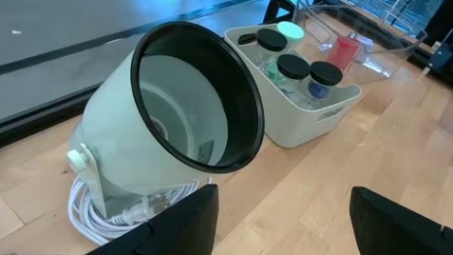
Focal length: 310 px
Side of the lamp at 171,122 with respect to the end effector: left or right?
left

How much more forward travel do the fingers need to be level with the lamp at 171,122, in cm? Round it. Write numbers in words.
nineteen centimetres

